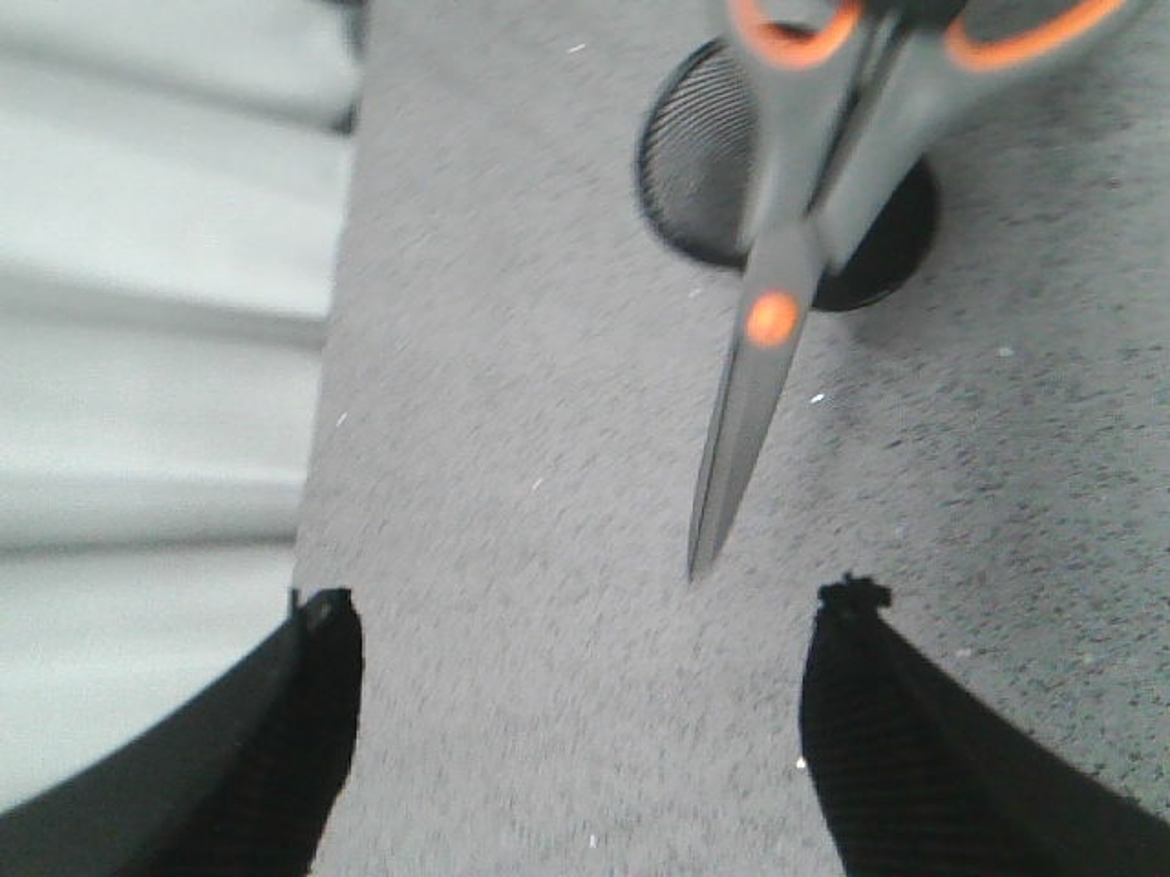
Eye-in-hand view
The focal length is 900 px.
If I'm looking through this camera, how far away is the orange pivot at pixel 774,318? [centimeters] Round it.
About 21 cm.

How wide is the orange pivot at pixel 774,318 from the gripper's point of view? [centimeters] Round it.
It's about 1 cm across.

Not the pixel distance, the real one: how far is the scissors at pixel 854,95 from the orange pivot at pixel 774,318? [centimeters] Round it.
Looks like 5 cm.

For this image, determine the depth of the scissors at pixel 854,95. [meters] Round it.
Somewhere near 0.18 m.

